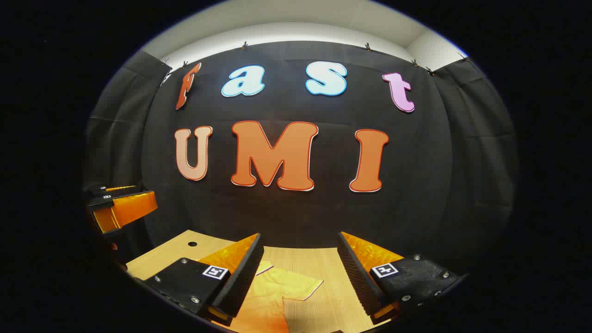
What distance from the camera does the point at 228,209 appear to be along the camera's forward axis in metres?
0.638

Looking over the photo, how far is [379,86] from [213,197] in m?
1.041

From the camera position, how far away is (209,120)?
58.1cm

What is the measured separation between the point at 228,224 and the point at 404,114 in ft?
3.641

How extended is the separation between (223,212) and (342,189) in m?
0.581

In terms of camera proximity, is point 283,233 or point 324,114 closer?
point 324,114

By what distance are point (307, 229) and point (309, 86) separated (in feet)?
2.438

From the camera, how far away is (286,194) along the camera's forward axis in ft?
2.040

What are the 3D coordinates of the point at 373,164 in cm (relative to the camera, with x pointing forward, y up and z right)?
(60.4, 3.0, 34.2)

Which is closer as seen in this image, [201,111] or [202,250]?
[202,250]

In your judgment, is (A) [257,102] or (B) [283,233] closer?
(A) [257,102]

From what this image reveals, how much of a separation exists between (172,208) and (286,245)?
2.185ft

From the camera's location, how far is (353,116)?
0.578 m

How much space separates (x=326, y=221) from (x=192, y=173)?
70.7 centimetres

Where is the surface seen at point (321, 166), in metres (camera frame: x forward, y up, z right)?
(0.606, 0.016, 0.099)

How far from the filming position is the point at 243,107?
575mm

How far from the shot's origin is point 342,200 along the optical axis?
0.626 meters

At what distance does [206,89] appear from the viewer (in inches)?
22.12

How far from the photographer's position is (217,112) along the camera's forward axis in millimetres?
575

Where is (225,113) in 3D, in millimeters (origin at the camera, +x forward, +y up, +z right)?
(577, 294, -325)

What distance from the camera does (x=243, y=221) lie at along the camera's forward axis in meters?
0.647
